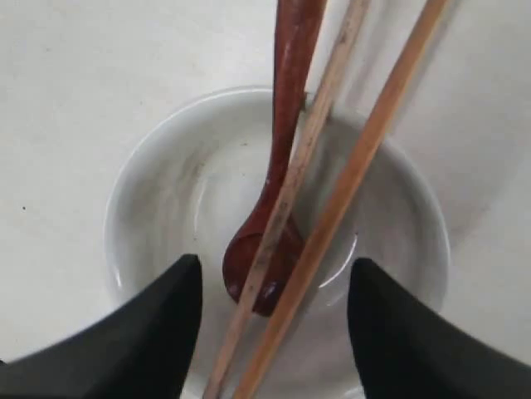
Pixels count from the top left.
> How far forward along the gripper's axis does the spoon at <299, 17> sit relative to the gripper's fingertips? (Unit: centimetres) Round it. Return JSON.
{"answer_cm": 2}
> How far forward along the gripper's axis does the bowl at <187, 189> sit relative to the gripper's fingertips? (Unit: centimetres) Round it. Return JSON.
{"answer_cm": 8}
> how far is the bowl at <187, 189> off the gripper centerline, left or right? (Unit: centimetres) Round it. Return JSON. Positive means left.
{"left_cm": 4}
